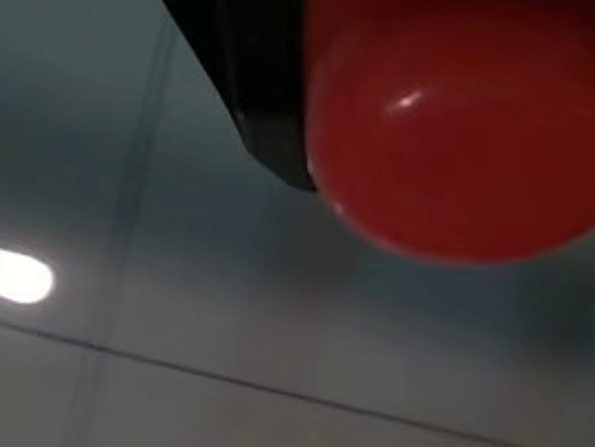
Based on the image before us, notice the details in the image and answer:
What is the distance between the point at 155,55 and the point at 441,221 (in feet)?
2.192

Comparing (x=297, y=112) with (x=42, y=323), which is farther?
(x=42, y=323)

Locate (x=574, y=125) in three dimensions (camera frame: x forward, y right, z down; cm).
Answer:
(6.1, 2.0, -0.7)

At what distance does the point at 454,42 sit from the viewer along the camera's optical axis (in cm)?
6.1

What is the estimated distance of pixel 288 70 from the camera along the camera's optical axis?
74 mm

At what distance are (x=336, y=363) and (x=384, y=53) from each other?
77.0cm

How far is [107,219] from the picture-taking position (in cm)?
76.3

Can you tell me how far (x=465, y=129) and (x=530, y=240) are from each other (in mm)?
12

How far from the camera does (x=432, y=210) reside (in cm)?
6.7

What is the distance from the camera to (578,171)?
0.209ft

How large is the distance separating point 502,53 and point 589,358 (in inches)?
32.20

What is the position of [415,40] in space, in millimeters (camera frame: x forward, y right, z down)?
(61, 8, -13)

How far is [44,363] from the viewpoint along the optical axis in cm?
80.9

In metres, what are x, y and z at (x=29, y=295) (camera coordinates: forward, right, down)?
(0.787, -0.239, 0.065)

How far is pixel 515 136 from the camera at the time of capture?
0.204 ft

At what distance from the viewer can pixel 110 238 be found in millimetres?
769

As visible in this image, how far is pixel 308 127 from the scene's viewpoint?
68mm
